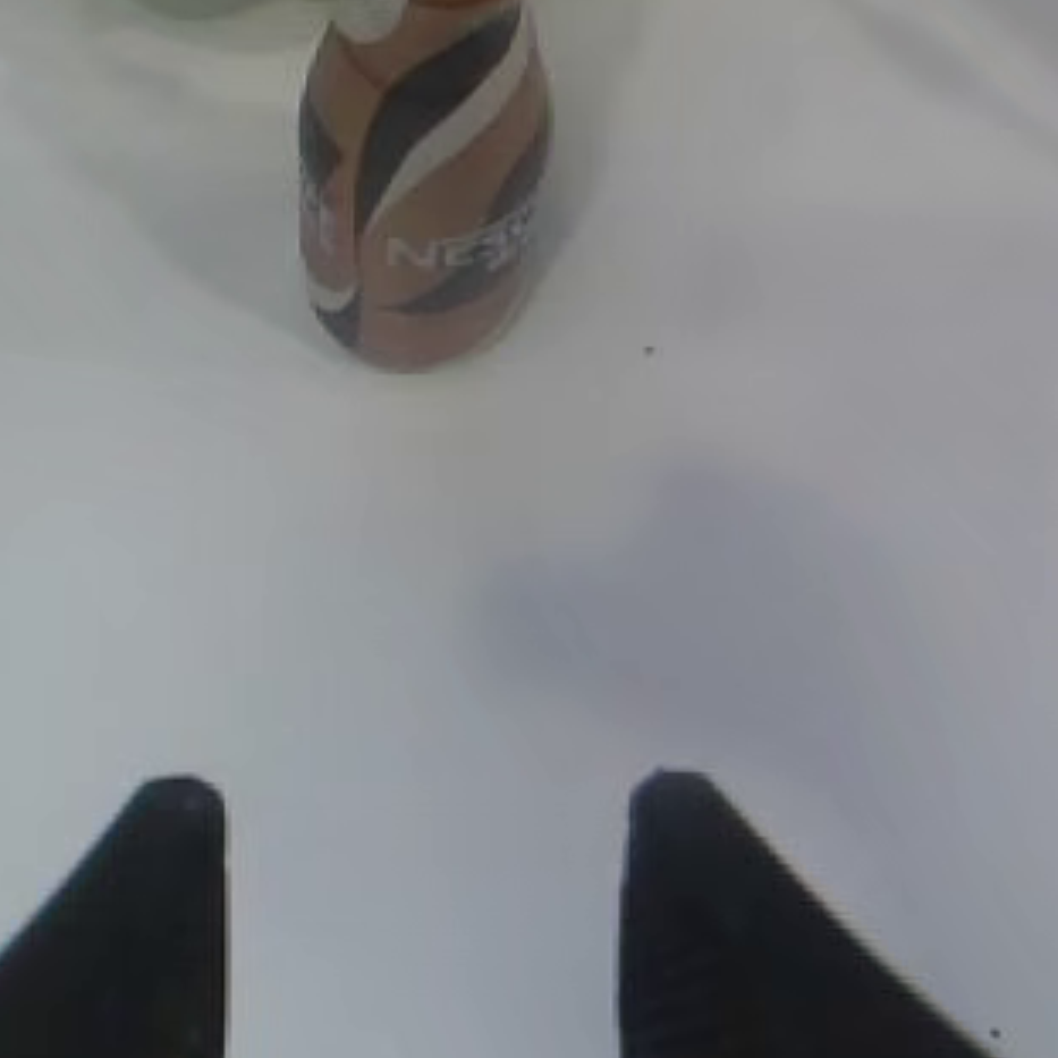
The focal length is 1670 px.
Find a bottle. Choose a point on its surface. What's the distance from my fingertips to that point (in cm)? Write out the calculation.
Where the fingertips would meet: at (424, 895), depth ≈ 12.0 cm
Bottle: at (426, 103), depth ≈ 33.3 cm
Forward = object depth − fingertip depth = 33.3 − 12.0 = 21.3 cm
Right of the fingertips ≈ 0.4 cm
Down from the fingertips ≈ -10.2 cm
Total distance = √(forward² + right² + down²) = √(21.3² + 0.4² + (-10.2)²) = 23.6 cm
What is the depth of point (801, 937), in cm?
9.4
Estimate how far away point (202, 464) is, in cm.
41.8
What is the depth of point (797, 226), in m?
0.452
